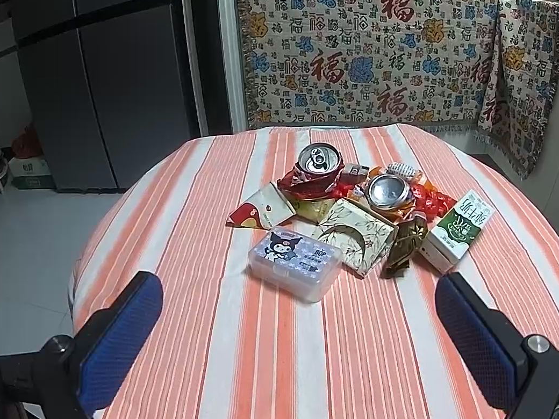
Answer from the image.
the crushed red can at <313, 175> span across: 83 millimeters
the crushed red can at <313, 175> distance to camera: 423 millimeters
